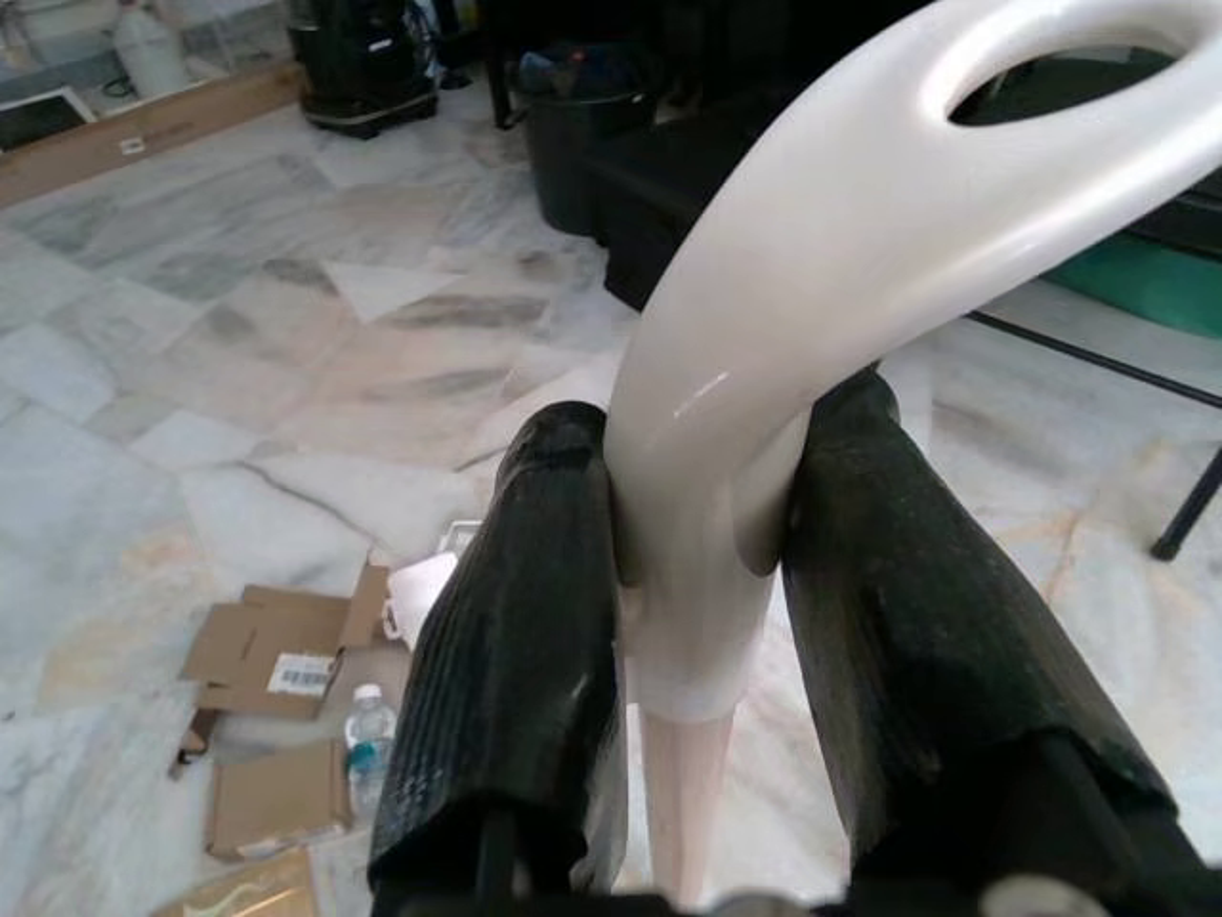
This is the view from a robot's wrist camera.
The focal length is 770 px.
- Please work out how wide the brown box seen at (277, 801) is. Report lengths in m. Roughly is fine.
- 0.09m
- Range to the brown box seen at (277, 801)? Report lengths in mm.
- 730mm
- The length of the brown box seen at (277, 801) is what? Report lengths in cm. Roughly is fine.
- 13cm
